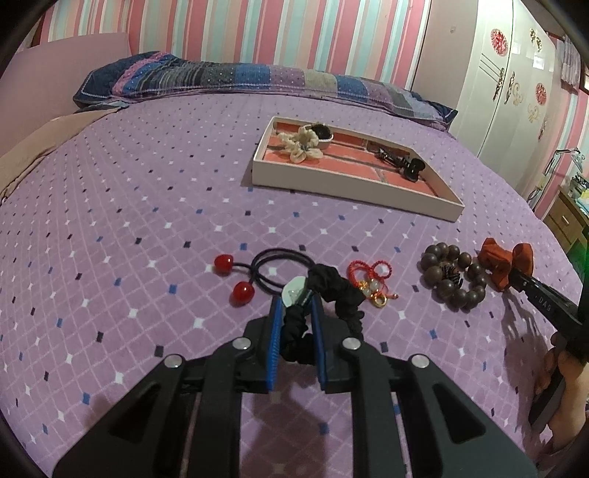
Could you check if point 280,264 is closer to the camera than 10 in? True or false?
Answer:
true
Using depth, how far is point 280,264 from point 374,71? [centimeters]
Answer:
approx. 184.0 cm
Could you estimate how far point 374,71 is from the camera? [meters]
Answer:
approx. 1.308 m
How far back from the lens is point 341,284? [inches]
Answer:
approx. 5.2 in
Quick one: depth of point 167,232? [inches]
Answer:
approx. 7.7 in
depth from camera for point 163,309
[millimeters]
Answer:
approx. 140 mm
